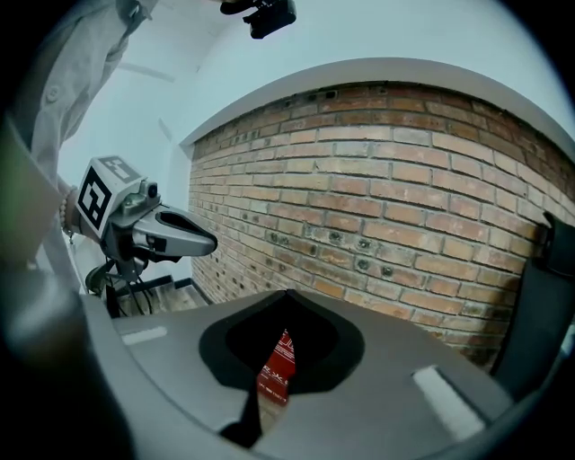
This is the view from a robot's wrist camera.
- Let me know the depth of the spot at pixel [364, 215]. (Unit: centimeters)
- 37.5 cm
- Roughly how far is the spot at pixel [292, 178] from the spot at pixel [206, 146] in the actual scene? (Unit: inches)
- 34.9 in
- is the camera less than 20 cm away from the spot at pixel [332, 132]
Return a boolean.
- False
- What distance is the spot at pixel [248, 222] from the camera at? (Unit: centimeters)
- 65.0 cm
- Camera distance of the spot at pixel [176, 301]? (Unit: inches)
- 39.7 in
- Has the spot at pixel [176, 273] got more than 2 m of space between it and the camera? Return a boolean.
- False
